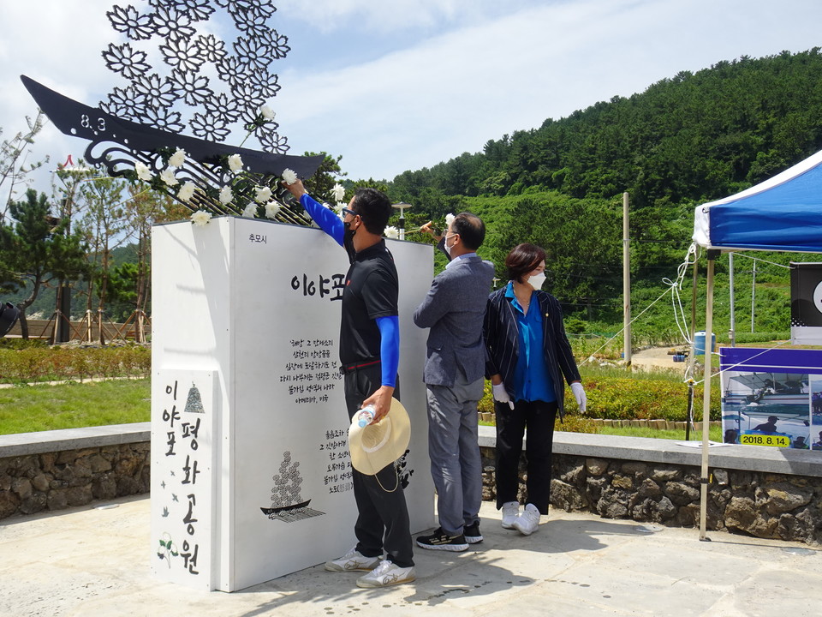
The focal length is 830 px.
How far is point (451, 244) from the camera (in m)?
4.375
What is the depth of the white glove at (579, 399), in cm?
466.0
